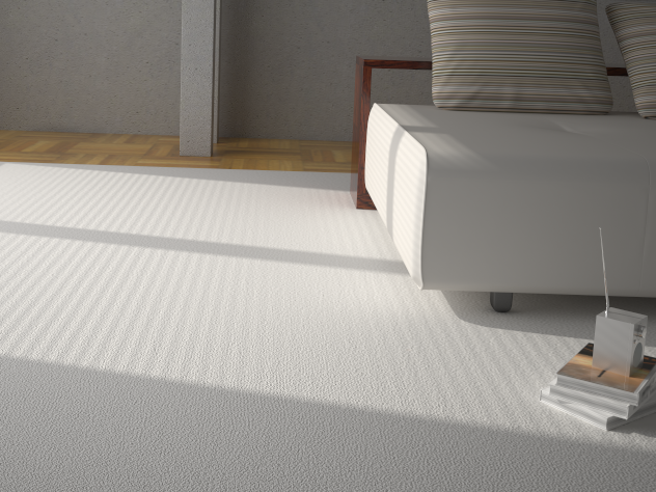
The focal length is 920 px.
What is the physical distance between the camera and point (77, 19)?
642cm

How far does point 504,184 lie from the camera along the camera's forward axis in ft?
9.16

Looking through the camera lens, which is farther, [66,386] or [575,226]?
[575,226]

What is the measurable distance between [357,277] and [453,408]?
3.56ft

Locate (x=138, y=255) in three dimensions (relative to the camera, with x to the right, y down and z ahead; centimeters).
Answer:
(-71, 4, 342)

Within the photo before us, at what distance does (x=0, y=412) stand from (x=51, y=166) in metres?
3.32

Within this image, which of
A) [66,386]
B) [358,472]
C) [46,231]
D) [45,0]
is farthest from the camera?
[45,0]

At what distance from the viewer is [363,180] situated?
4.39 metres

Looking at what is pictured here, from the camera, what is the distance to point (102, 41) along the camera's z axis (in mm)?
6465

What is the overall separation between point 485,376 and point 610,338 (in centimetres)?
35

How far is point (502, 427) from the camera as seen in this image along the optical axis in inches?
85.5

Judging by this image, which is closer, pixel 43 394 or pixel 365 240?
pixel 43 394

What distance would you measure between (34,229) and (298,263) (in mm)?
1144

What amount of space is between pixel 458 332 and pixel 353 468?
0.93 m

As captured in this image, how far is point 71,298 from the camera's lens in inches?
114

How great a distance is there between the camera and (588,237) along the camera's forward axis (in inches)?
112

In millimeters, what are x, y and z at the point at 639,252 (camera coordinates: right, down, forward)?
(942, 16, 2865)

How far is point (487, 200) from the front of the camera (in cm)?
280

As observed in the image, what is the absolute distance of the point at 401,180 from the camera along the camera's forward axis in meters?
3.11

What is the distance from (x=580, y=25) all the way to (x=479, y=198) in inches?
66.8

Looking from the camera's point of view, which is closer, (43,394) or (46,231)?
(43,394)

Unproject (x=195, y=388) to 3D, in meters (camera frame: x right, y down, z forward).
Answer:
(-0.33, 0.35, 2.28)

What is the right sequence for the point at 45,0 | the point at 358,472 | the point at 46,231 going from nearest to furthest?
the point at 358,472
the point at 46,231
the point at 45,0
